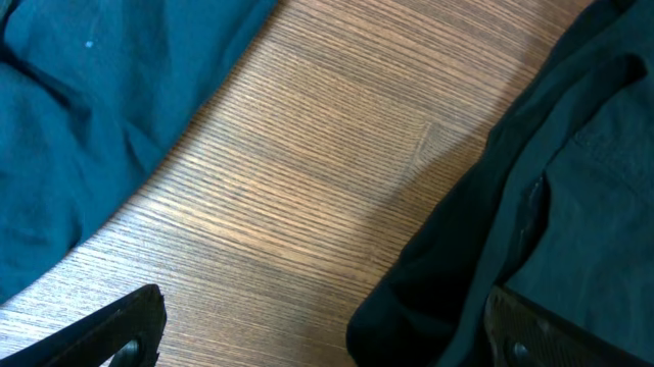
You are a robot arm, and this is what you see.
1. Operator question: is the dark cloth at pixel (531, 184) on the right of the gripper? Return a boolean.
True
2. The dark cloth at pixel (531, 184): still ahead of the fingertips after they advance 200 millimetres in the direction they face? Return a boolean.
False
